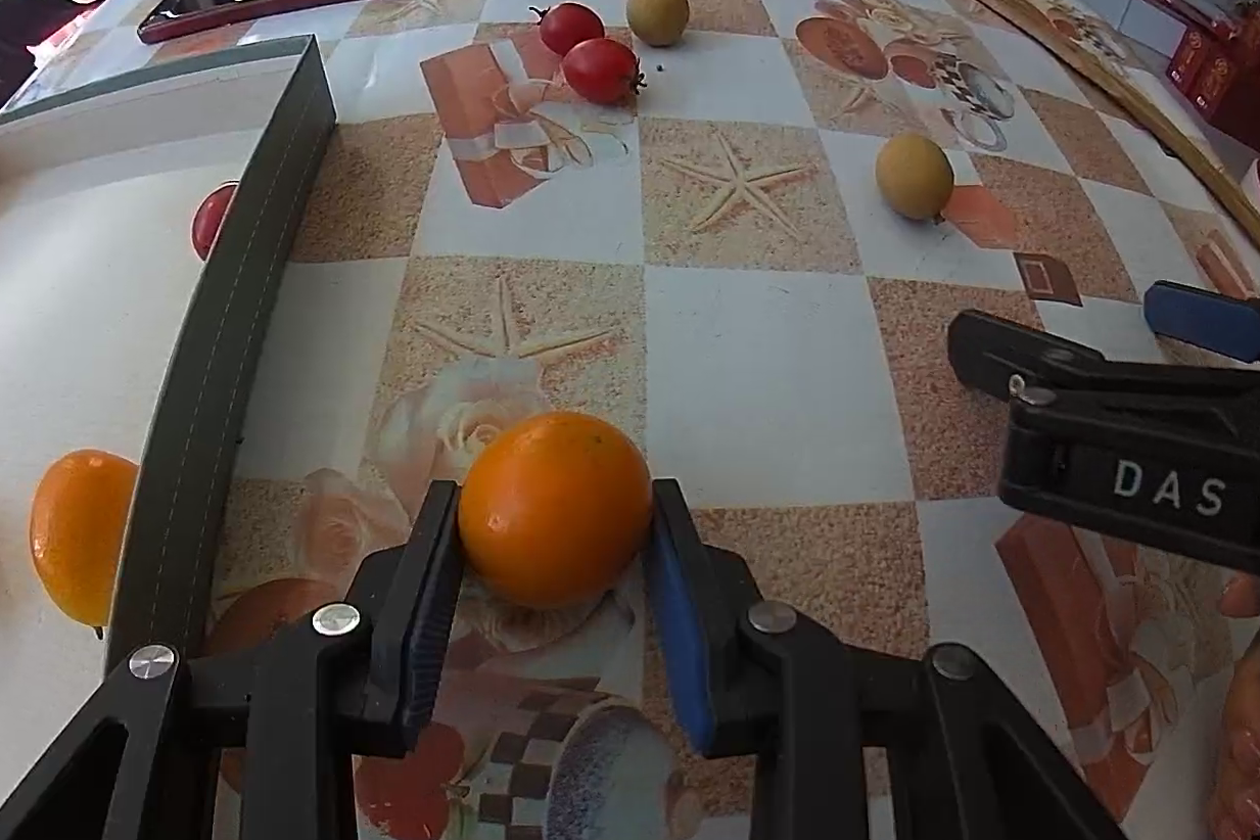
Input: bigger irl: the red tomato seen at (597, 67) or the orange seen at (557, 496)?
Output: The orange
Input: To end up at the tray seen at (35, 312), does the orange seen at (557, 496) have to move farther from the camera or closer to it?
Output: Farther
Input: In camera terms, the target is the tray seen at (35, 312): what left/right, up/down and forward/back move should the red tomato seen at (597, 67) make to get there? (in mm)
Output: Left by 193 millimeters / down by 79 millimeters / back by 30 millimeters
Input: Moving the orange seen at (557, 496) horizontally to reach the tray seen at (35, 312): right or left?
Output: Left
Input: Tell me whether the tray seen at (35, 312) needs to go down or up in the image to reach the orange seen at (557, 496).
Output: Down
